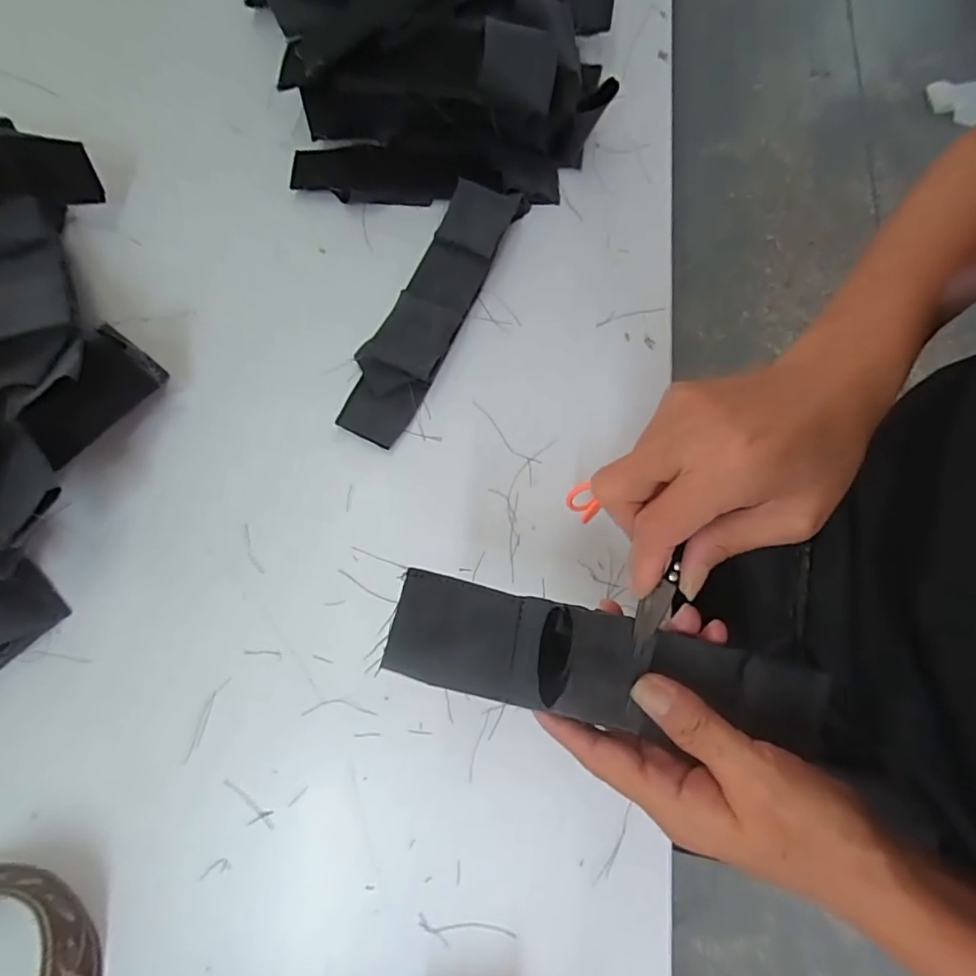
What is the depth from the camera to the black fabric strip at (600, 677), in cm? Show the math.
Edge pixels: (392, 617), (823, 726)
True span parallel to the image plane ≈ 18.3 cm
Apparent span = √((823 - 392)² + (726 - 617)²) = 445 px
Focal length ≈ 550 px
Distance = focal length × true span / apparent span = 550 × 18.3 / 445 = 22.6 cm
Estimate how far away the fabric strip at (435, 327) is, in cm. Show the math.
Edge pixels: (488, 189), (358, 437)
True span parallel to the image plane ≈ 19.3 cm
Apparent span = √((488 - 358)² + (437 - 189)²) = 280 px
Distance = focal length × true span / apparent span = 550 × 19.3 / 280 = 37.9 cm
